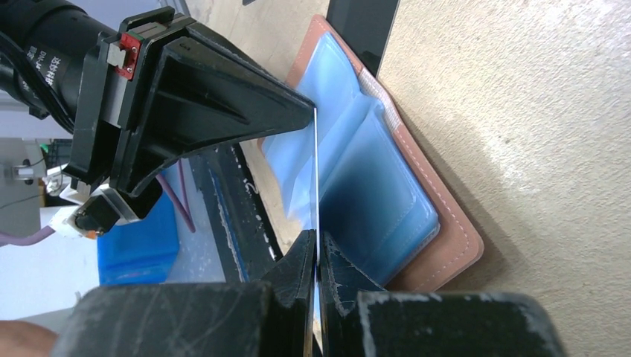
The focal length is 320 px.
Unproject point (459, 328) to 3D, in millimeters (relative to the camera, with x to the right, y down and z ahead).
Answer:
(13, 14, 31)

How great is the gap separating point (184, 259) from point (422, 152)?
0.470 metres

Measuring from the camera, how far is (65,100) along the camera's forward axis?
0.528ft

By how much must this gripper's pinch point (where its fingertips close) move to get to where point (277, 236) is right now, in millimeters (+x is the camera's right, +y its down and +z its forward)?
(-32, 15, 101)

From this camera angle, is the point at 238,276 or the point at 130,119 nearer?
the point at 130,119

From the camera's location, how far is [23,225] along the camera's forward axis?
106.2cm

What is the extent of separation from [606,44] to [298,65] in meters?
0.155

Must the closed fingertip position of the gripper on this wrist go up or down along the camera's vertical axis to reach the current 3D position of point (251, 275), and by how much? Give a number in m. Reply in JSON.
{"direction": "down", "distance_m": 0.055}

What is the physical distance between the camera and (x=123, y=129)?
0.533 ft

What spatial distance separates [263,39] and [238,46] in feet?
0.176

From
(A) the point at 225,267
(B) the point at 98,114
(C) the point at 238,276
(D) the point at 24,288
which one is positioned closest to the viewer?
(B) the point at 98,114

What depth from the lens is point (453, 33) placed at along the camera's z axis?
11.9cm

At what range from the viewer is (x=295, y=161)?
196 mm

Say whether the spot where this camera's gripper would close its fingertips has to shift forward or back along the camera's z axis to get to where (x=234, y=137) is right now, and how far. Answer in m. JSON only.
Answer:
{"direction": "forward", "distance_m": 0.037}

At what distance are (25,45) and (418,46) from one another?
0.180 m

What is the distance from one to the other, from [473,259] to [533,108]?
5.2 centimetres

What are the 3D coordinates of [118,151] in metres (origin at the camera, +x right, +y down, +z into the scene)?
(-0.111, -0.017, 0.175)

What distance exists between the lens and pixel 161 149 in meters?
0.180

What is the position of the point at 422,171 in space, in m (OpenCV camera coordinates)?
(0.040, -0.005, 0.127)

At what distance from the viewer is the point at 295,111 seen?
0.590 feet

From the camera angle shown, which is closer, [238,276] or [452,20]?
[452,20]

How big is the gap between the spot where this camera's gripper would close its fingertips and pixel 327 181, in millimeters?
34

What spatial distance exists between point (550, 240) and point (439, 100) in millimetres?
62

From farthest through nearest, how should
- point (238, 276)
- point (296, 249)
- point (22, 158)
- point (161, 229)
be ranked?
point (22, 158)
point (161, 229)
point (238, 276)
point (296, 249)

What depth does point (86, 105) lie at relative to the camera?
15.2 centimetres

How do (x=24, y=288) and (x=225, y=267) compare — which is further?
(x=24, y=288)

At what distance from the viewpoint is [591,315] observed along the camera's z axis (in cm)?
8.9
